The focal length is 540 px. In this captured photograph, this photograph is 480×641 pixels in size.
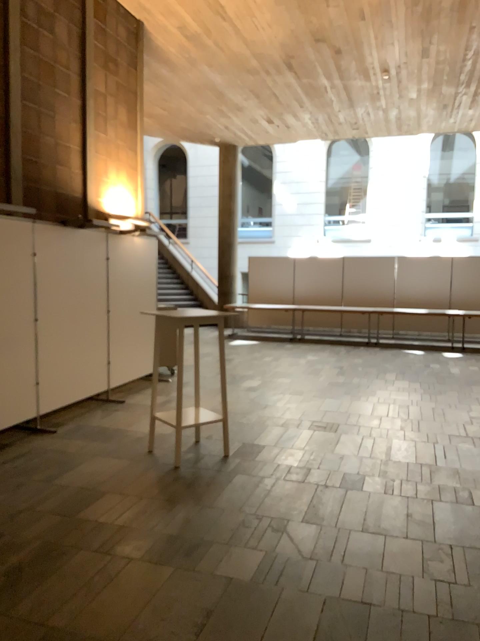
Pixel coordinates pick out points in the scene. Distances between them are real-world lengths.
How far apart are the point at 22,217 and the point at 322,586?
3.89m

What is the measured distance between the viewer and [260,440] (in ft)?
15.2

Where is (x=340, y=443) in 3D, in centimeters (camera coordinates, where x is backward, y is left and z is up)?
(-459, -86, -111)

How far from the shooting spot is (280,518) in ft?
10.7

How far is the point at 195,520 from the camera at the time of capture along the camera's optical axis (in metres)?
3.21

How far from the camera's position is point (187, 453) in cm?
438

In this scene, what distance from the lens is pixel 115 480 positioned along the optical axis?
3.79 m

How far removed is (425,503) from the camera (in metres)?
3.51

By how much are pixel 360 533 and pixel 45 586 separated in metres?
1.70

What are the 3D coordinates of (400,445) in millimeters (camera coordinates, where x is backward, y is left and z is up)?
(-4535, -1360, -1115)

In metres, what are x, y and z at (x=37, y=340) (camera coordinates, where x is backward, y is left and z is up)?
(-4.94, 1.85, -0.25)

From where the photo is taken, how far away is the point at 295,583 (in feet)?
8.51

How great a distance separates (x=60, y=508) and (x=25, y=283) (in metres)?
2.22

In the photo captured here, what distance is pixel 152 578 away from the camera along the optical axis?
2.62m

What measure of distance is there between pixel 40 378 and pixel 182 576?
291 cm

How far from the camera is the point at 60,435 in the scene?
472 cm

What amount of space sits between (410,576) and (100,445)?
2.72m
